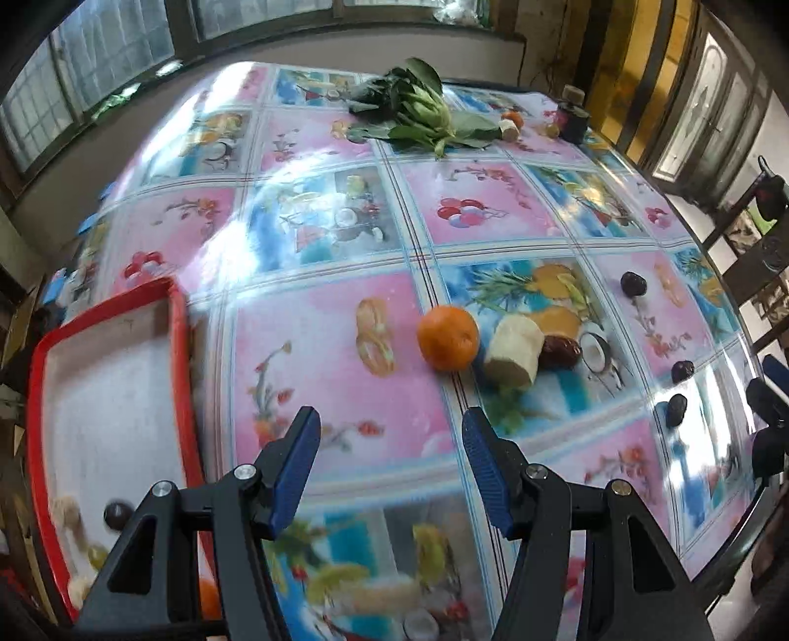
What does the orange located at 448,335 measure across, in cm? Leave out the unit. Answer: 3.4
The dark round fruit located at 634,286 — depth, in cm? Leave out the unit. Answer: 19.7
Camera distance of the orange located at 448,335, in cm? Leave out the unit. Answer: 15.6
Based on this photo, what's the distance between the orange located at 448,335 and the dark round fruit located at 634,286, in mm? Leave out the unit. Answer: 188
